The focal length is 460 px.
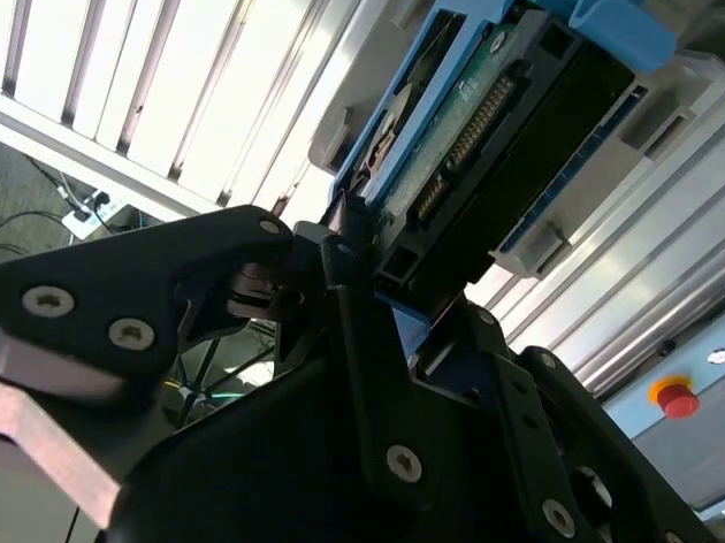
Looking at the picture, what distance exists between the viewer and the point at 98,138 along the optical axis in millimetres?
329

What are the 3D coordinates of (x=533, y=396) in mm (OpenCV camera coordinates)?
(35, 26, 95)

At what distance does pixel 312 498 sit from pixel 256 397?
0.018 meters

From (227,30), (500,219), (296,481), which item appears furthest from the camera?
(227,30)

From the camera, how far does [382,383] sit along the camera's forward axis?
77 millimetres

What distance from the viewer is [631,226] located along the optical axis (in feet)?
1.183

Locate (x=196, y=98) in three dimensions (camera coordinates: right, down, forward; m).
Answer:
(-0.116, -0.121, 0.315)

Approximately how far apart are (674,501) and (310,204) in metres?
0.301

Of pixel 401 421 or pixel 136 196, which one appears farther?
pixel 136 196

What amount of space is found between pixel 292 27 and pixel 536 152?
0.244 meters

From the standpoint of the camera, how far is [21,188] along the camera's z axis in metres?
1.247

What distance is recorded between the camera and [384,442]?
6.7 cm

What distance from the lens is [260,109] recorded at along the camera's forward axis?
31.8 centimetres

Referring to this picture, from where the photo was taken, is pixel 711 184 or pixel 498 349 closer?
pixel 498 349

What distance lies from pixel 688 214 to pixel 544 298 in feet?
0.412

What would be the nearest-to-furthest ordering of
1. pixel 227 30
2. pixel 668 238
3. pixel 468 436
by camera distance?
pixel 468 436 → pixel 227 30 → pixel 668 238

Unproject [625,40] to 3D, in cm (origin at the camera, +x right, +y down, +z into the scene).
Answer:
(5.0, -4.4, 8.7)

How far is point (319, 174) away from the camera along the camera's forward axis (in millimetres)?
342

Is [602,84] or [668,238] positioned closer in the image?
[602,84]

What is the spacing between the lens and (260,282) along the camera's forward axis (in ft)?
0.351

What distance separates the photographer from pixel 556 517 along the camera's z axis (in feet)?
0.228

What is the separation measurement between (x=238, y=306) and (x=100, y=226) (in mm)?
1363
